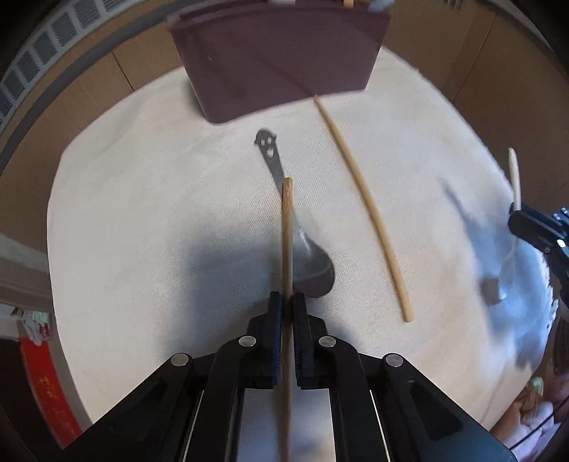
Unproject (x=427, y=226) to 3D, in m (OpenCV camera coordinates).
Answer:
(0.107, -0.011, 0.139)

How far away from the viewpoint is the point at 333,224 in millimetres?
141

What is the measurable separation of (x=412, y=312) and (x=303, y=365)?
0.094 meters

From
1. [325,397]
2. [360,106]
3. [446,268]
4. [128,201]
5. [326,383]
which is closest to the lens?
[326,383]

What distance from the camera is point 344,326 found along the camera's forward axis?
12.2 cm

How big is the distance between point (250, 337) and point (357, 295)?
0.245 ft

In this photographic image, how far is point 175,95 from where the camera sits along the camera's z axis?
0.192m

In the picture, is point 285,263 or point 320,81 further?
point 320,81

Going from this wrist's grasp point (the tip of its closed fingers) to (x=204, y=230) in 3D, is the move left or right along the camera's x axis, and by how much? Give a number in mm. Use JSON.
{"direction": "left", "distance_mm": 55}

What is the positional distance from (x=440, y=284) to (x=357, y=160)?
0.369 feet

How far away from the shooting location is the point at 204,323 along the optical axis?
12.4cm

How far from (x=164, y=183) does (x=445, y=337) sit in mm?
246

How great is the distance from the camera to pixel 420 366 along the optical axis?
11.0 cm

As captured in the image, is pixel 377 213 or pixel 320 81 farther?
pixel 320 81

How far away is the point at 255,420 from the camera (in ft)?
0.340

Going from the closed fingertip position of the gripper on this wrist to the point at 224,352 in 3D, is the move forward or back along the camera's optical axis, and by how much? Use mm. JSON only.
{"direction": "back", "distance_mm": 60}

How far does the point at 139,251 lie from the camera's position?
138 millimetres

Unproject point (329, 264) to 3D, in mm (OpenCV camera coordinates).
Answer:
(27, 15, 133)

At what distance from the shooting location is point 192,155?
161 mm

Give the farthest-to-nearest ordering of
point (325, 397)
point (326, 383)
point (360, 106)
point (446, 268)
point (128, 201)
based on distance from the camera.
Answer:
point (360, 106) → point (128, 201) → point (446, 268) → point (325, 397) → point (326, 383)

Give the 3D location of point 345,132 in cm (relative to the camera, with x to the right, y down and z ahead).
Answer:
(5.1, -9.2, 16.5)

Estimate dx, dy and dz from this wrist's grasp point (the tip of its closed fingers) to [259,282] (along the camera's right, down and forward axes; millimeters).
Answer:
(-16, -9, 1)

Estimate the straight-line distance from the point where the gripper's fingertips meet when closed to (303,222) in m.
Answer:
0.049

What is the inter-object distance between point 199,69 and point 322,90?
11.8 centimetres

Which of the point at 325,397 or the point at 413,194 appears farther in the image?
the point at 413,194

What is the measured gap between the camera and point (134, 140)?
17.3 centimetres

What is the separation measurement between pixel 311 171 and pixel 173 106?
176 millimetres
